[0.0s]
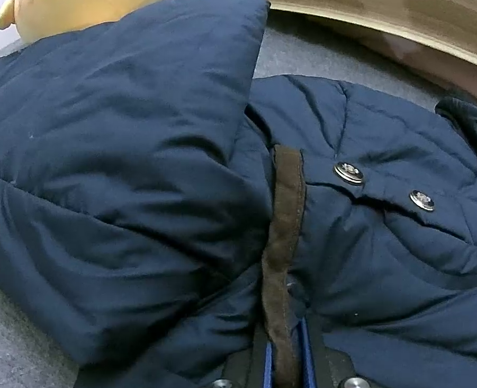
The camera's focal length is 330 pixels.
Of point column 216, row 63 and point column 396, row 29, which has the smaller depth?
Point column 216, row 63 sits closer.
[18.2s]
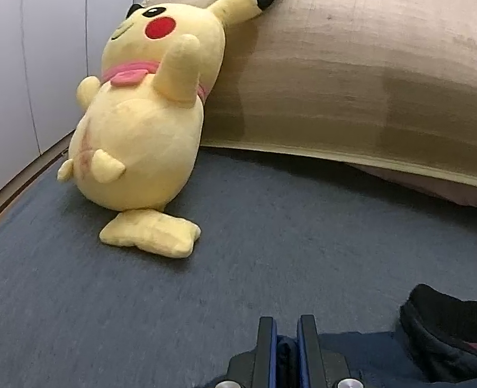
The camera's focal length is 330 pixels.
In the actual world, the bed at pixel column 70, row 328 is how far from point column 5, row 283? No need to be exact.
About 121mm apart.
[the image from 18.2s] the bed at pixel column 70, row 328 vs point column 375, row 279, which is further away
It would be point column 375, row 279.
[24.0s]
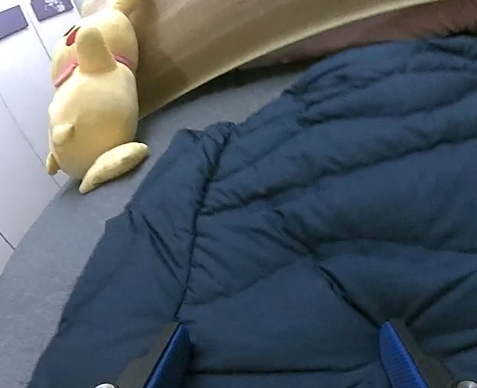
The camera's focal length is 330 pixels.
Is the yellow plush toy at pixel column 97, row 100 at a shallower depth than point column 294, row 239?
No.
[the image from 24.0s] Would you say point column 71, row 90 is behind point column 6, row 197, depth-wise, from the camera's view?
No.
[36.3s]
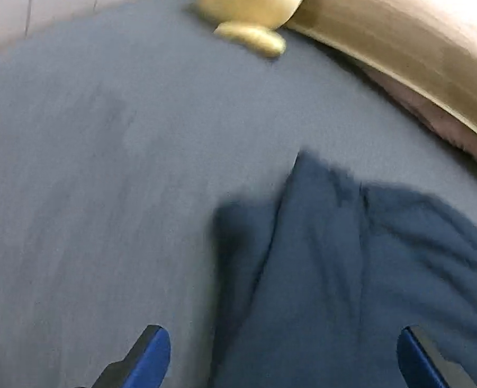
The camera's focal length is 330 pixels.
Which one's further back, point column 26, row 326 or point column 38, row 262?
Looks like point column 38, row 262.
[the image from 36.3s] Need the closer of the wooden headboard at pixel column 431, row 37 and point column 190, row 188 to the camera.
Point column 190, row 188, by the look of it.
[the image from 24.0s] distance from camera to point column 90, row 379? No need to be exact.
Point column 90, row 379 sits about 118mm away.
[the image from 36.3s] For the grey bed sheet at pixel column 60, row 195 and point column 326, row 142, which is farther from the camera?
That's point column 326, row 142.
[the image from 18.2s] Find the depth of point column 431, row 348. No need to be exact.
228mm, roughly.
